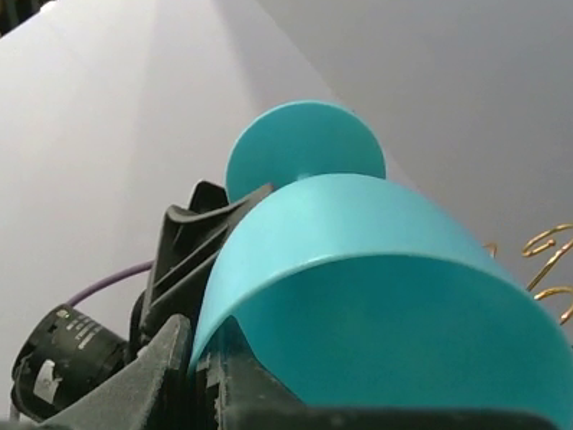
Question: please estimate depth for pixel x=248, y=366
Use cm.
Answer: 10.0cm.

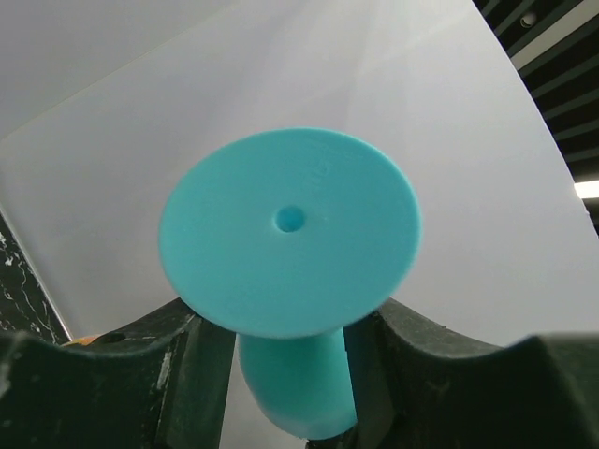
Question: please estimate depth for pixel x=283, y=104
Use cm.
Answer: 68.0cm.

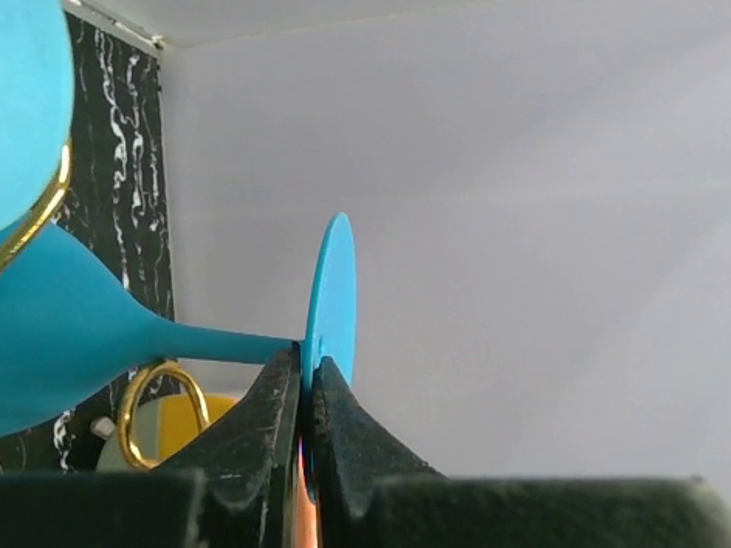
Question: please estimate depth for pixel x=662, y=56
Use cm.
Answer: 71.5cm.

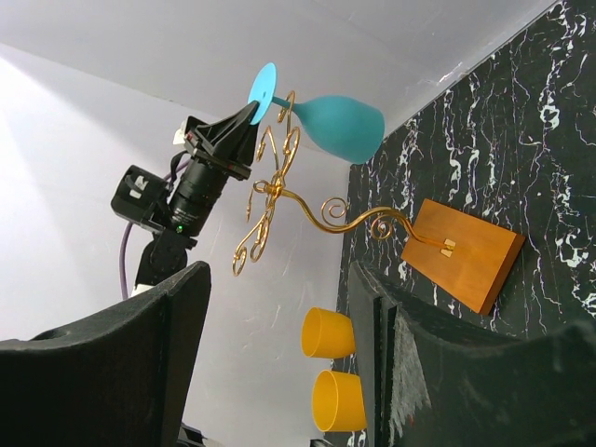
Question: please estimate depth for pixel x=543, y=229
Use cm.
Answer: 45.9cm.

